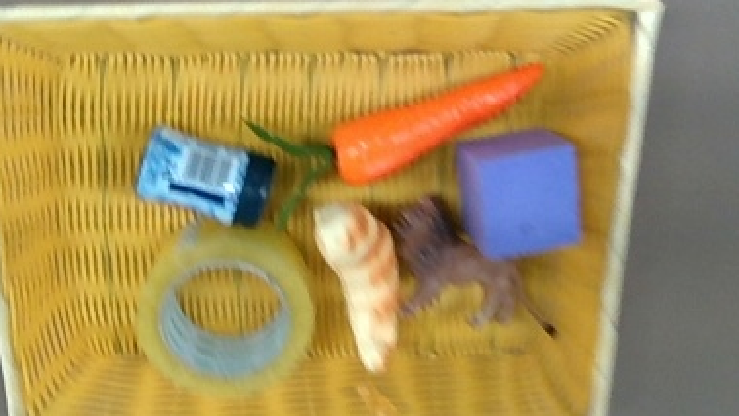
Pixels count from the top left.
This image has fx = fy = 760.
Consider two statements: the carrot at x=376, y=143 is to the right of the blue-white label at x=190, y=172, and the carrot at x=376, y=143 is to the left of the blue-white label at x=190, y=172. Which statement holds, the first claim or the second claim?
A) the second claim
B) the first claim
B
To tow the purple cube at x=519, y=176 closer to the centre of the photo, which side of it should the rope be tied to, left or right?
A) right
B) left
B
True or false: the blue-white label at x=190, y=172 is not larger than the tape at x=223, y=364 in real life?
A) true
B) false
A
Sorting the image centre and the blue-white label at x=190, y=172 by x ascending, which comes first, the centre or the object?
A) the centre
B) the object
B
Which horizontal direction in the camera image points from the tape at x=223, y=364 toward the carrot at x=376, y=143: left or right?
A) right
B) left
A
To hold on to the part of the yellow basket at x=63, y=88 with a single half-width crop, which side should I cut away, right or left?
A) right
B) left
A
